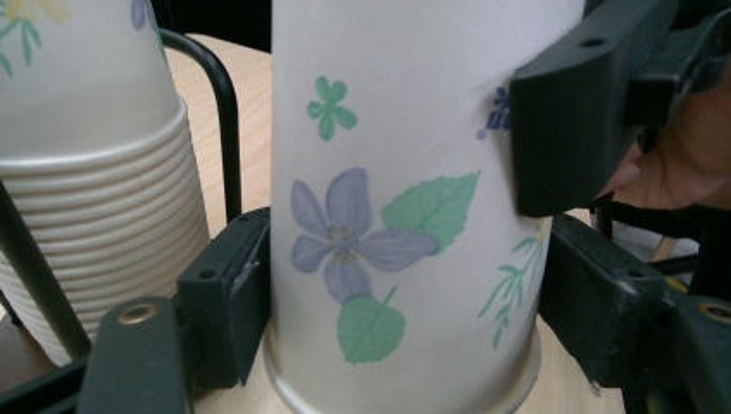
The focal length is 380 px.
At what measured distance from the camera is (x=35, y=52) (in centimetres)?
8.5

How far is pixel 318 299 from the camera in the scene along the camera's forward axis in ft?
0.203

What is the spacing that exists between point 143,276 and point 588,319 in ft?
0.438

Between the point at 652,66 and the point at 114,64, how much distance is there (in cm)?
12.1

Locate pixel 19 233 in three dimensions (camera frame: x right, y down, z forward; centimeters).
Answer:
(-8.4, 0.6, 9.1)

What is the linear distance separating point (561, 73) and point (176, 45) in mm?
135

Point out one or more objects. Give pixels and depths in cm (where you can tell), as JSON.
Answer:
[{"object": "black wire holder", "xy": [224, 111]}, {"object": "cup", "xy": [380, 214], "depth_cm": 5.3}]

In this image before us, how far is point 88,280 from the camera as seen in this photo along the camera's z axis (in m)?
0.119

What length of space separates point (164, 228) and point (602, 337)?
12.9cm

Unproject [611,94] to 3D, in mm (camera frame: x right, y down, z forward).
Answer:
(35, -16, 53)

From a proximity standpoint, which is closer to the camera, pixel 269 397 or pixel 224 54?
pixel 269 397

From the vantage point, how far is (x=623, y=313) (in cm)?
5.9

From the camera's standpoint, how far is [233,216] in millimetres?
154

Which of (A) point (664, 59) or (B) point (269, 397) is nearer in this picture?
(A) point (664, 59)

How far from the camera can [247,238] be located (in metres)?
0.074

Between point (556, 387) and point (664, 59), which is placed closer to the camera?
point (664, 59)

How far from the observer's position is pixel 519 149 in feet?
0.165

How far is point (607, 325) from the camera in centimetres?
6.1
